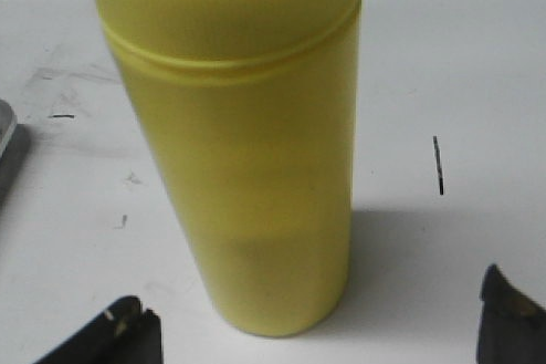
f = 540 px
Camera frame question: should the TCP go up or down to point at the bottle?
=> Shift up.
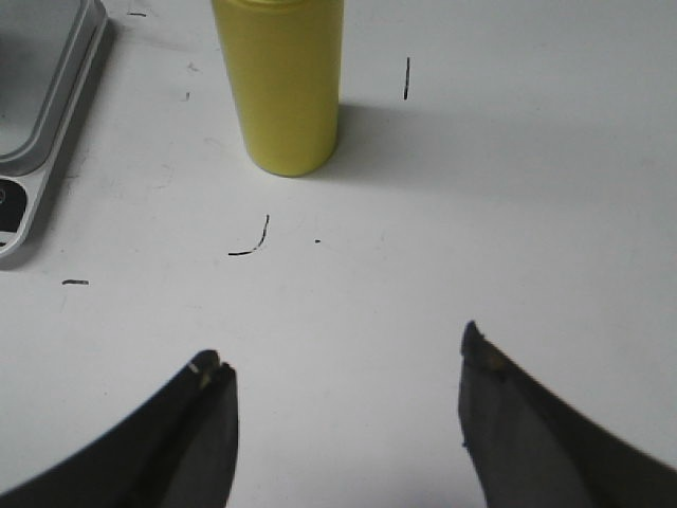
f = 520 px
Camera frame question: should the TCP go up or down to point at the scale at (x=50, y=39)?
=> Shift up.
